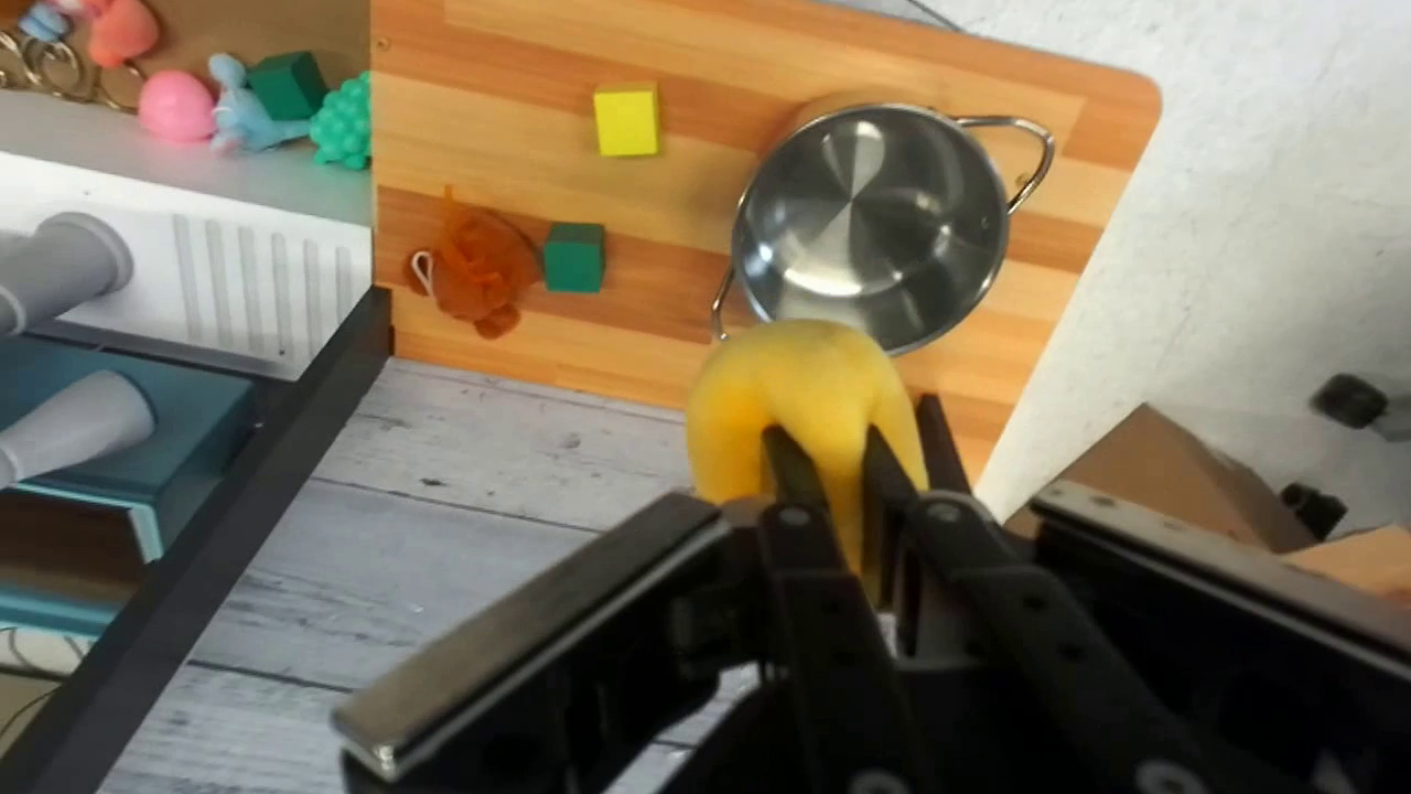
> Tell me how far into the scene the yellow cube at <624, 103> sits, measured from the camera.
39 centimeters.
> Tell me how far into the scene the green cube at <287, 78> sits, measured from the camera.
49 centimeters.
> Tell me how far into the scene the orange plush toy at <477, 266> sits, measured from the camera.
43 centimeters.
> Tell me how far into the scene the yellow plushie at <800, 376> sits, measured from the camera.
17 centimeters.
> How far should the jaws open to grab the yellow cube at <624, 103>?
3 centimeters.
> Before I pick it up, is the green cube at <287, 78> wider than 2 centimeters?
Yes.
